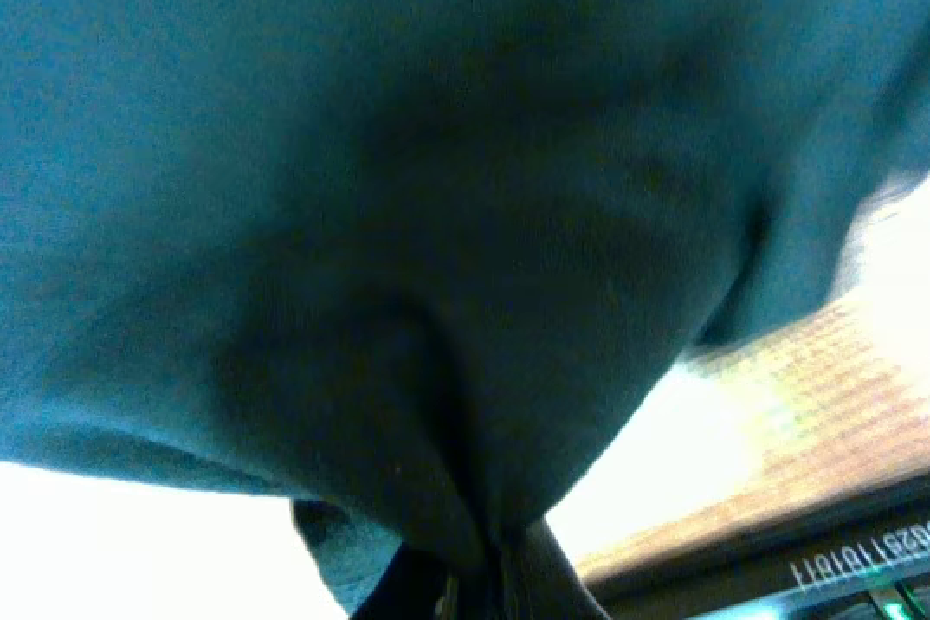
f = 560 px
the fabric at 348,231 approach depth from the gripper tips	0.060 meters
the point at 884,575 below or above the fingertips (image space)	below
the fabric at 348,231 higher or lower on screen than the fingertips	higher
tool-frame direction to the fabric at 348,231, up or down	up
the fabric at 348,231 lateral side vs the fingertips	left
